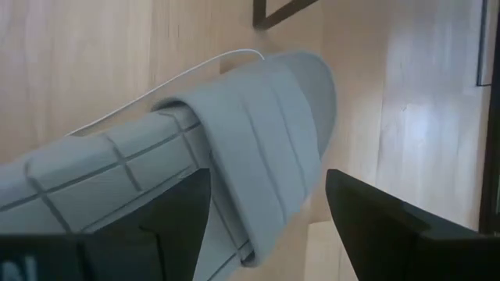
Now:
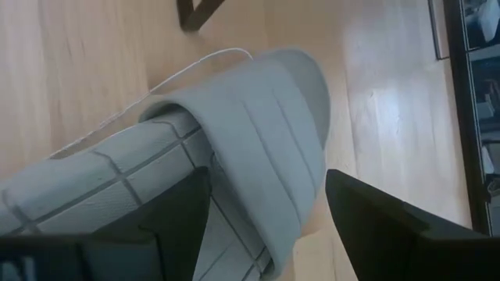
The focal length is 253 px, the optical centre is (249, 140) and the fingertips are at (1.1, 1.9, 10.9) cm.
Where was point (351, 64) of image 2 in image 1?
[391, 76]
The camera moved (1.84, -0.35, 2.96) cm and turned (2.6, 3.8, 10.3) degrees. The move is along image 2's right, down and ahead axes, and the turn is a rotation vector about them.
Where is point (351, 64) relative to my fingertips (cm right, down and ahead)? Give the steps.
Same point in image 1: (391, 76)
Lens distortion: small
Without the rotation = (391, 76) rotated by (-2.6, -3.8, -10.3) degrees = (356, 68)
Disparity in x = 356 - 351 = 5 px, too small to triangulate
Estimated depth ≈ 25.6 cm
Right of the camera = (x - centre x) * depth / focal length = (351 - 249) * 25.6 / 253 = 10.3 cm
Down from the camera = (y - centre y) * depth / focal length = (64 - 140) * 25.6 / 253 = -7.7 cm
From the fingertips = (right, down, depth) - fingertips = (10.3, -7.7, 25.6) - (1.1, 1.9, 10.9) = (9.2, -9.6, 14.7) cm
If I closed now, would that point be between the fingertips? no
